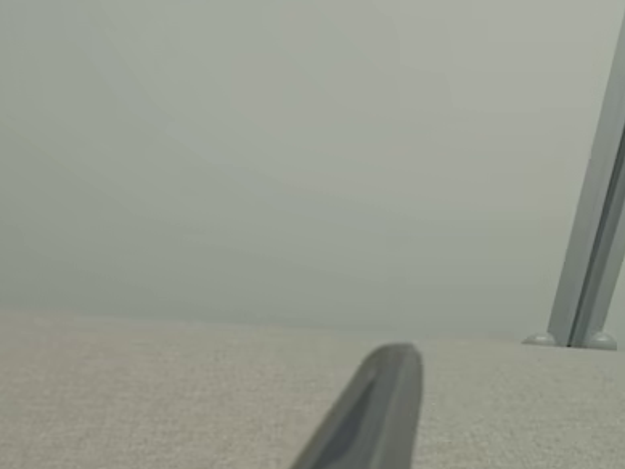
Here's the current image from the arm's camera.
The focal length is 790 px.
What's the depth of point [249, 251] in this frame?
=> about 751 mm
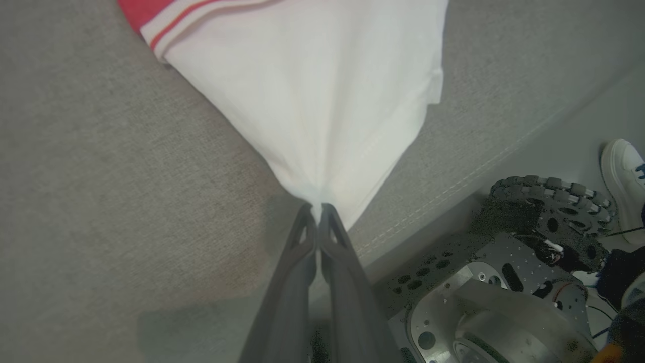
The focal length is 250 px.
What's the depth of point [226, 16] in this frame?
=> about 109 mm
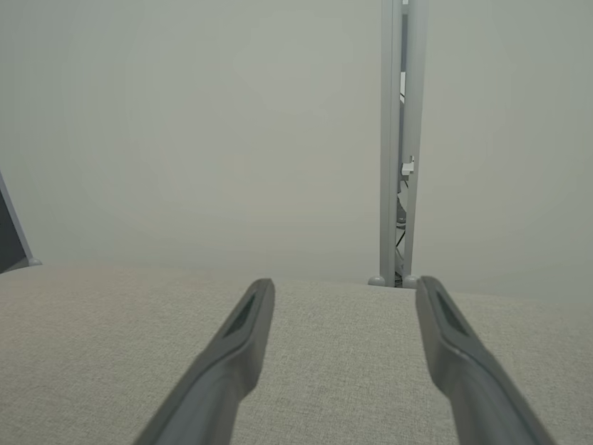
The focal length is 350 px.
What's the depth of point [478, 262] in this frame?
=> about 672 mm
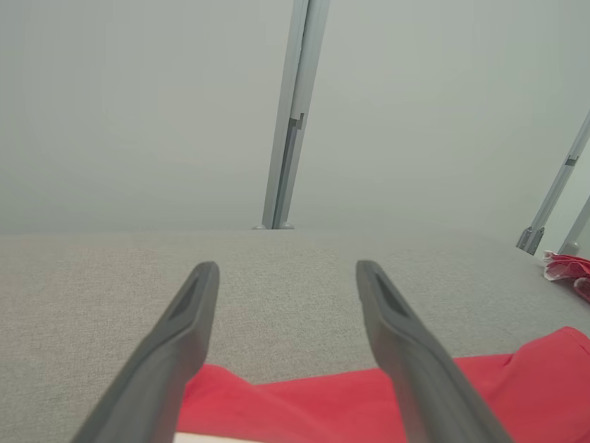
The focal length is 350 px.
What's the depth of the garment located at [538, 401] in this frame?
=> about 258 mm
